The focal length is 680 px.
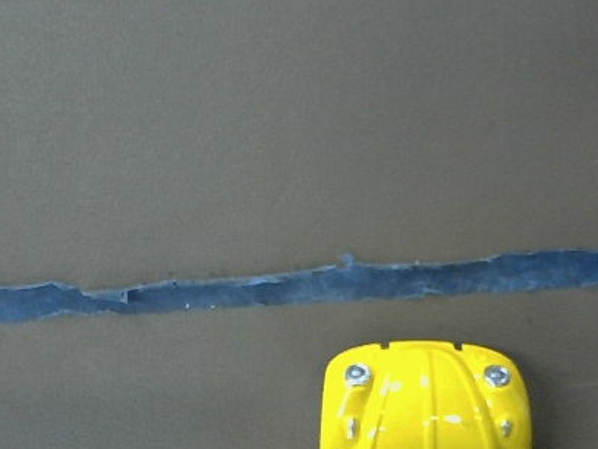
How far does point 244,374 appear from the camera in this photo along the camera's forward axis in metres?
0.176

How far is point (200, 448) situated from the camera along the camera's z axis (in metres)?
0.179

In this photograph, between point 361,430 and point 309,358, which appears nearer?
point 361,430

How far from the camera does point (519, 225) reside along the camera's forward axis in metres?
0.166

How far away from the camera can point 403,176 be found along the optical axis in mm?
167

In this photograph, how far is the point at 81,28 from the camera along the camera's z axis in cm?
16.9

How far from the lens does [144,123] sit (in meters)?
0.171

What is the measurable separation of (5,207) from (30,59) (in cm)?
3.7

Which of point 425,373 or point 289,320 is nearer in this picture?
point 425,373

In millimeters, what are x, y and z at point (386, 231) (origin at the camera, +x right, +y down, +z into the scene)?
(22, 2, 169)

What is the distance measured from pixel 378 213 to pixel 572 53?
0.062 metres

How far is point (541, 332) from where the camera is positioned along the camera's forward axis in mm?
169

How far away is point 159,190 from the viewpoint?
172 millimetres

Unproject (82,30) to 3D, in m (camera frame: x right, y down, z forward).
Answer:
(-0.053, -0.048, 0.169)

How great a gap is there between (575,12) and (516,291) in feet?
0.231

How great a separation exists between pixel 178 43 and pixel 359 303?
7.8 centimetres

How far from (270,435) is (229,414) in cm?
1.2

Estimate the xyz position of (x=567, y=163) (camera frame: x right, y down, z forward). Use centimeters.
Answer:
(6.7, -1.5, 16.4)

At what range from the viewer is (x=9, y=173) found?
175 mm

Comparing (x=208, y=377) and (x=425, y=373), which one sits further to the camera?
(x=208, y=377)

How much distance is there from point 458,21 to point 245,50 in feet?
0.173
